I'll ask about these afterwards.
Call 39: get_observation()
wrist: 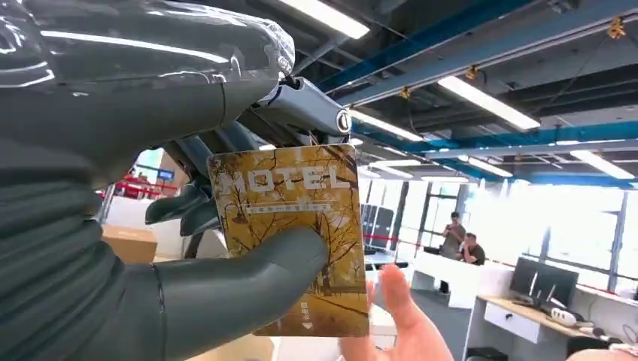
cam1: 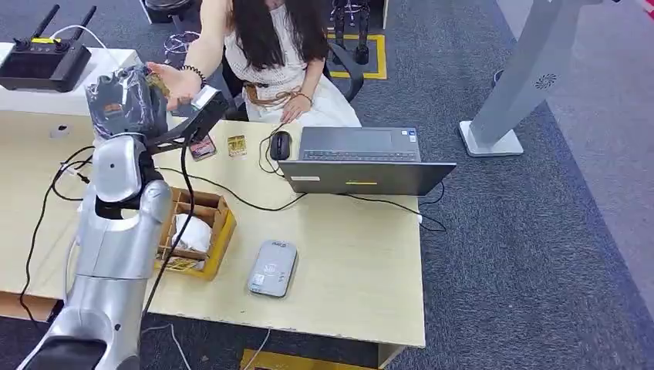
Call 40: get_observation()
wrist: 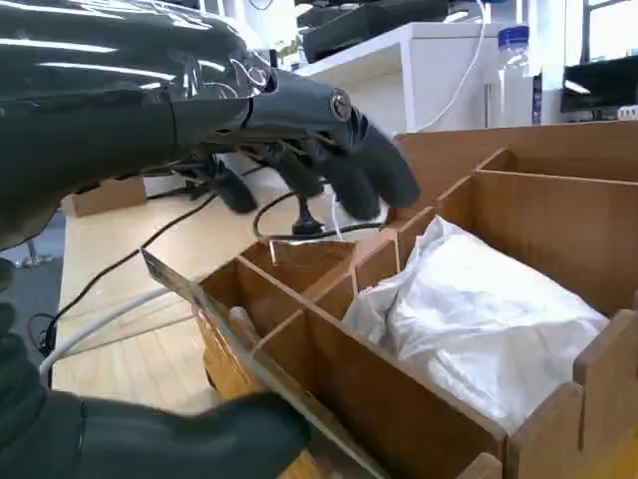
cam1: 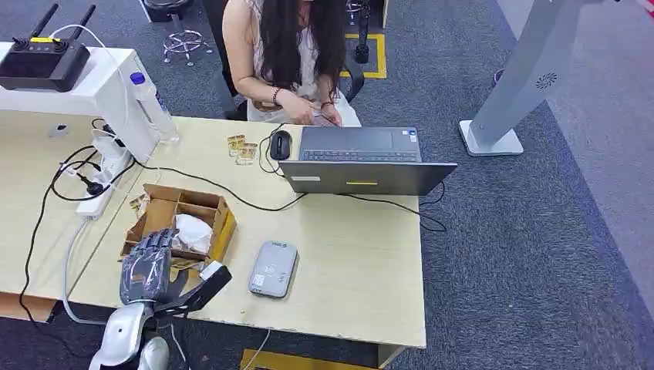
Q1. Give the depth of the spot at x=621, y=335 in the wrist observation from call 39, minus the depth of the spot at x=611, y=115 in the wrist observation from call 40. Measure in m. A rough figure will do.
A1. -0.6 meters

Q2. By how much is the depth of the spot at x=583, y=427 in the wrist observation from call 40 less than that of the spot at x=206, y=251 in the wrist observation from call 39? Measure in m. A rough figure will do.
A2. 1.1 meters

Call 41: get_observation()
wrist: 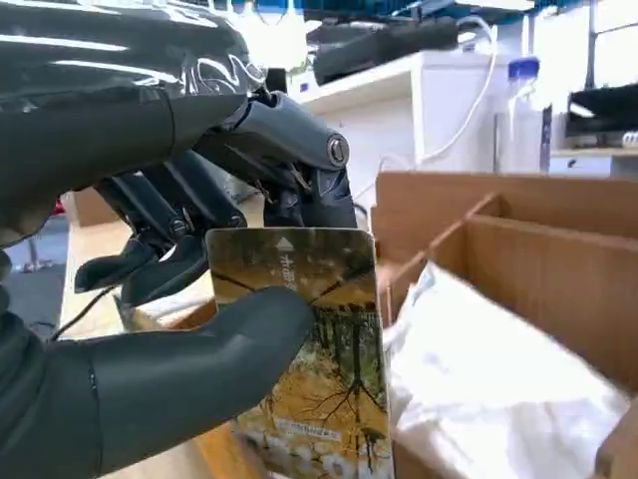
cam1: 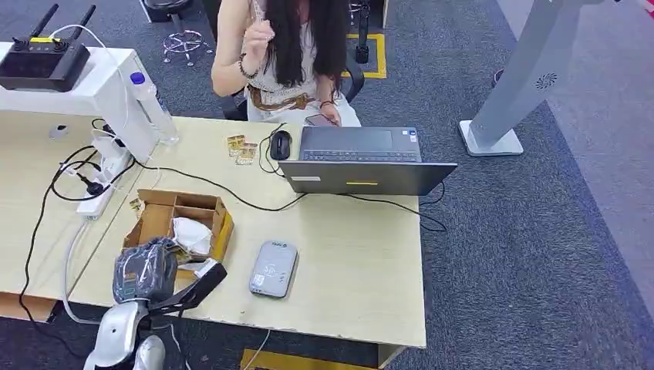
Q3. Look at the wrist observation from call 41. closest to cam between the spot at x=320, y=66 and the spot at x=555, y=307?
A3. The spot at x=555, y=307

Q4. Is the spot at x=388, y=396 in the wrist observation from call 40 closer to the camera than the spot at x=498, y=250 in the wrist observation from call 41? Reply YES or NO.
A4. YES

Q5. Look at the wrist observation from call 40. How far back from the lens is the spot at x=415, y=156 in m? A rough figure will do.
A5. 0.3 meters

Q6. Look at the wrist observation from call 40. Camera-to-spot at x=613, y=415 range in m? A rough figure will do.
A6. 0.1 meters

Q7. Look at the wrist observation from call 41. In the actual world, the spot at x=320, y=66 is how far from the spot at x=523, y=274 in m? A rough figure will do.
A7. 0.5 meters

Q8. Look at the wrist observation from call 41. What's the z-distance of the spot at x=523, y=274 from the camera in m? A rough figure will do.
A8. 0.2 meters

